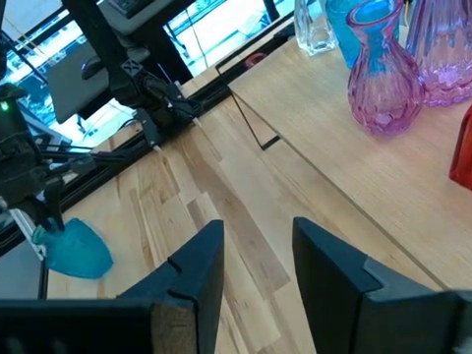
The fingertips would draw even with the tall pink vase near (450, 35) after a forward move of 17.4 centimetres.
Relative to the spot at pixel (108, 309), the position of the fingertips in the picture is higher.
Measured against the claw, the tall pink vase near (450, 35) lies right.
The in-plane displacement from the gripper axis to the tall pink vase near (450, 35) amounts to 16.2 centimetres right and 7.3 centimetres up.
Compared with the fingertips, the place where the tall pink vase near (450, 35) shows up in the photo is higher.
